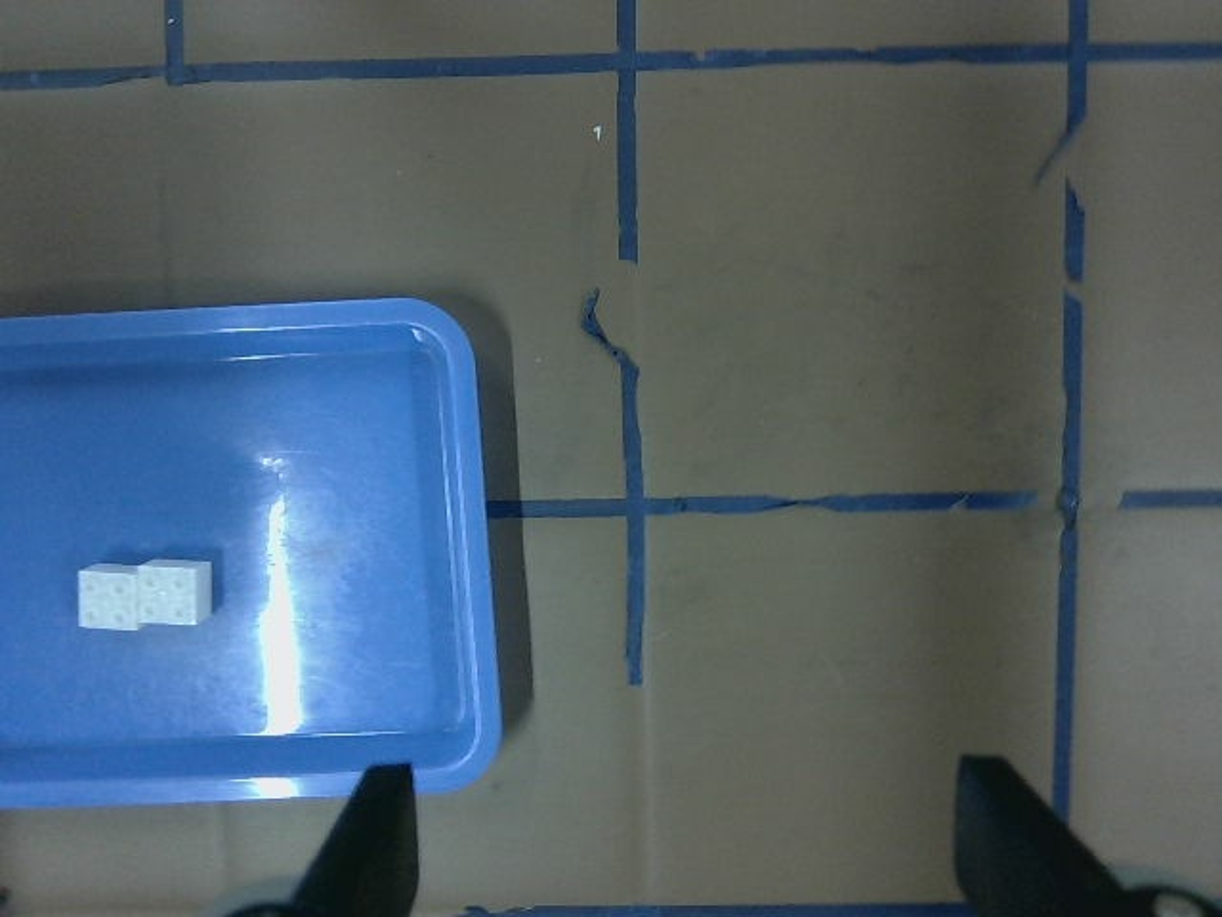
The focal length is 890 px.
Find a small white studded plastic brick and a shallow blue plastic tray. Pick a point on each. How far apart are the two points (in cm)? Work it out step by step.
Small white studded plastic brick: pixel (176, 587), depth ≈ 48.3 cm
Shallow blue plastic tray: pixel (291, 447), depth ≈ 49.3 cm
Gap across the image ≈ 9.6 cm
Depth gap = 49.3 - 48.3 = 1.0 cm
Straight-line distance = √(gap across the image² + depth gap²) = √(9.6² + 1.0²) = 9.7 cm
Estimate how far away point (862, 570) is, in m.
0.490
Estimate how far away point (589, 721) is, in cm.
50.3
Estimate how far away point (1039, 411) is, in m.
0.480
